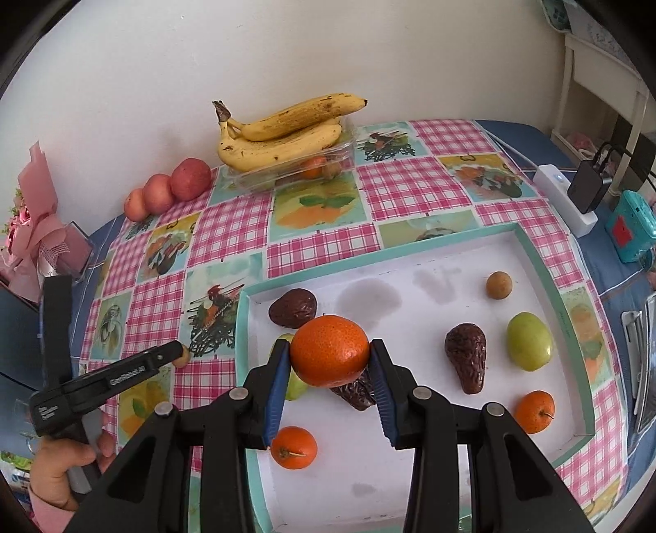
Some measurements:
Prompt: From the camera, how far is the tray at (x=538, y=264)?
Response: The tray at (x=538, y=264) is at a depth of 17.7 centimeters.

Prompt: I want to know how far the small brown fruit at (x=499, y=285) is from the camera.
Response: The distance from the camera to the small brown fruit at (x=499, y=285) is 18.0 centimeters.

Prompt: Please tell me the depth of pixel (x=219, y=339) as seen from the camera.
Response: From the viewpoint of this photo, pixel (x=219, y=339) is 23.9 centimeters away.

Prompt: Report the depth value at pixel (x=156, y=173).
Response: The picture puts pixel (x=156, y=173) at a depth of 40.9 centimeters.

Prompt: Need the closer of pixel (x=365, y=315) and pixel (x=358, y=90) to the camera.
Response: Of pixel (x=365, y=315) and pixel (x=358, y=90), nearest the camera position is pixel (x=365, y=315).

Prompt: Say the depth of pixel (x=288, y=194).
Response: The camera sees pixel (x=288, y=194) at a depth of 32.3 centimeters.

